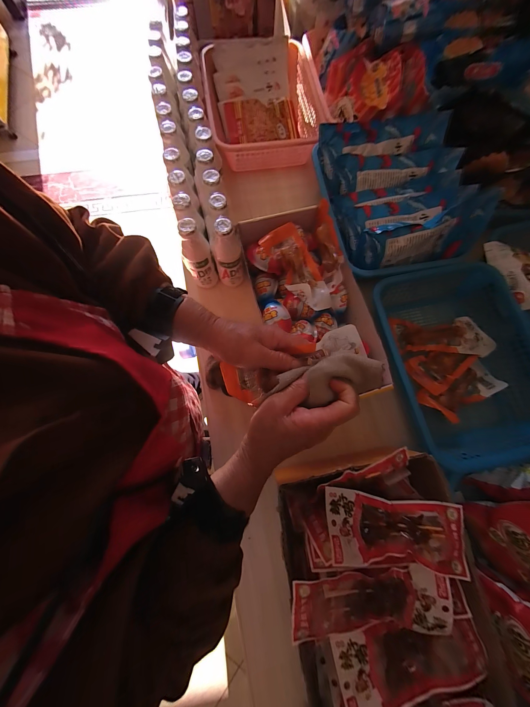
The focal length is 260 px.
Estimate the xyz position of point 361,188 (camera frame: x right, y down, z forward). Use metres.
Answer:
(0.192, -0.330, 0.509)

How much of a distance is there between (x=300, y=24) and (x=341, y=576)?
46.65 inches

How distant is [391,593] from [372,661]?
0.243 ft

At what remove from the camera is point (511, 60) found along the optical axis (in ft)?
1.80

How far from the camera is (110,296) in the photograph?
0.28 m

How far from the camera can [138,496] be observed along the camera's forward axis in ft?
0.73

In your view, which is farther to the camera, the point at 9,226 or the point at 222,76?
the point at 222,76

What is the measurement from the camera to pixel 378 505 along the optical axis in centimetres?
34.3

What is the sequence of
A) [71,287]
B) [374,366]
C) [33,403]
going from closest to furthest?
[33,403]
[71,287]
[374,366]

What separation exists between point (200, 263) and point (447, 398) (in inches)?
20.01

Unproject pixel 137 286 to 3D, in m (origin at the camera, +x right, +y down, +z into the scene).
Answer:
(-0.150, -0.078, 0.299)

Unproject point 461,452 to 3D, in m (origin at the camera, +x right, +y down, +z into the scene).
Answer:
(0.323, 0.163, 0.420)

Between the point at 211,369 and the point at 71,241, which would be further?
the point at 211,369

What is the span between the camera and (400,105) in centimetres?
52.9

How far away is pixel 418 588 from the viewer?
32.1cm

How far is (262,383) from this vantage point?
0.32m

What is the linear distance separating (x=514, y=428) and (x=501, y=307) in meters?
0.22

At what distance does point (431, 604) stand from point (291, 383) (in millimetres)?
324

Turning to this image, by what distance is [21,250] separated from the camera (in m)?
0.18

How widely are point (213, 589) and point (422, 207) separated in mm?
668

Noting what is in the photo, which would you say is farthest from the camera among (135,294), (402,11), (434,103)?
(434,103)

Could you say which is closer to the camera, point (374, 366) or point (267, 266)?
point (374, 366)

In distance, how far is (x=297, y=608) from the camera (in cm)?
30.6
